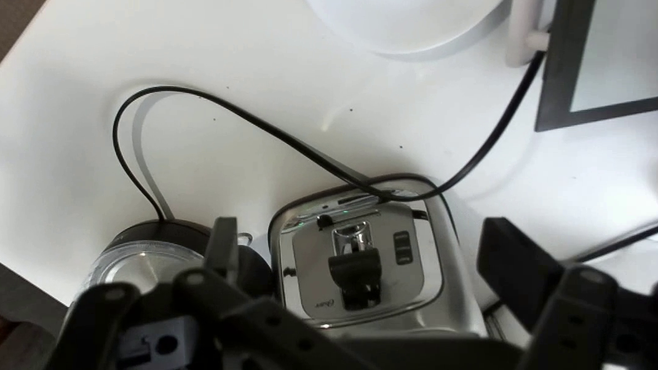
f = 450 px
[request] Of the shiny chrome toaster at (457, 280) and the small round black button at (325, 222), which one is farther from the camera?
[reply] small round black button
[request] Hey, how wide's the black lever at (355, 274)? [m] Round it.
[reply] 0.03
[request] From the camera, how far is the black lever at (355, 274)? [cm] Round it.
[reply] 33
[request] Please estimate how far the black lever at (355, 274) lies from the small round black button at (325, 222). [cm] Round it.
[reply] 9
